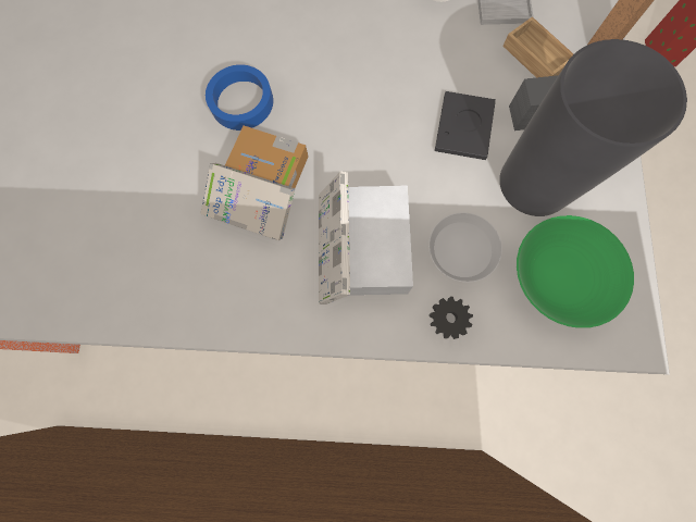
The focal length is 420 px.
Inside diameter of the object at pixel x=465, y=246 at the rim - 0.10 m
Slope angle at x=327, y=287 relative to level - 65 degrees
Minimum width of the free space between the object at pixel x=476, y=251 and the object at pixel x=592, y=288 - 0.02 m
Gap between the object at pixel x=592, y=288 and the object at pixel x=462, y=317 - 0.07 m
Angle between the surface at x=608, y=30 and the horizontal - 90 degrees
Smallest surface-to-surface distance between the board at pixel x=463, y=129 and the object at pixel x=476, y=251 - 0.10 m
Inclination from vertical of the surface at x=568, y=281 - 90 degrees
